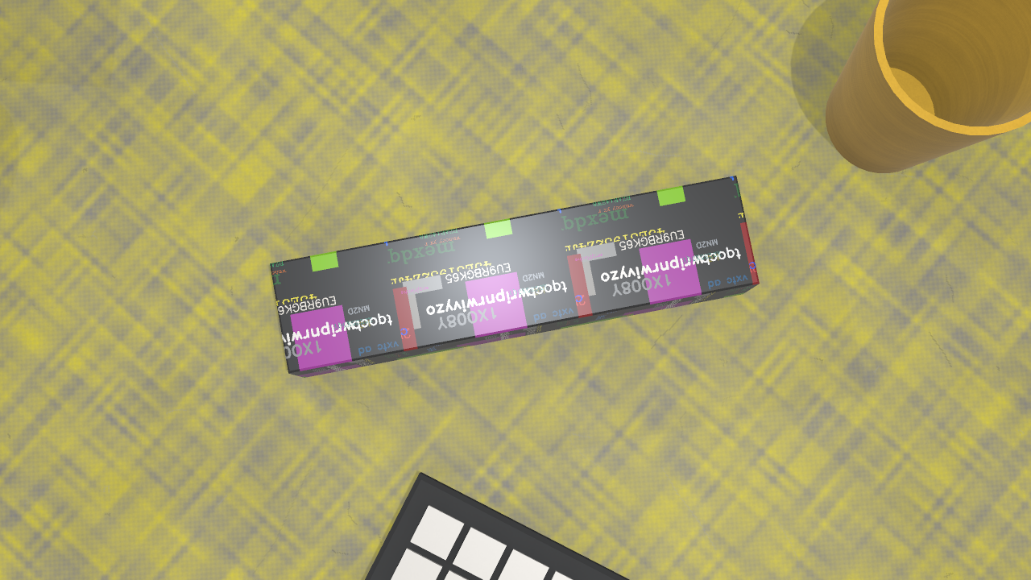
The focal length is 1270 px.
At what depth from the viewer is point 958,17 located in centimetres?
48.6

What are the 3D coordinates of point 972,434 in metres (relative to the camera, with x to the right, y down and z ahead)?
(0.190, 0.060, 0.529)

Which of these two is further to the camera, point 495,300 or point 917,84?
point 917,84

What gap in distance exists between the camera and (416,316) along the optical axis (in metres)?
0.496

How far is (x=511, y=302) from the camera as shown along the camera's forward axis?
1.629 ft

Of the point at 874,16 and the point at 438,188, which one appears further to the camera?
the point at 438,188

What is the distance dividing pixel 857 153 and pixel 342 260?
0.701 feet

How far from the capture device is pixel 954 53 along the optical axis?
19.98 inches

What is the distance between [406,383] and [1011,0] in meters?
0.275

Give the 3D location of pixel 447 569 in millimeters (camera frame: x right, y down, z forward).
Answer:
(-27, 112, 509)

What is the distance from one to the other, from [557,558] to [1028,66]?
10.13 inches

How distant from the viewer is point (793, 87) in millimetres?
546

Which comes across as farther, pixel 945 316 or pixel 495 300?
pixel 945 316

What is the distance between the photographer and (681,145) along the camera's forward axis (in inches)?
21.38

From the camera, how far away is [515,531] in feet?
1.677

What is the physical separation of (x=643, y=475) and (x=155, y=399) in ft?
0.675

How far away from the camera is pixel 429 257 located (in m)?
0.499
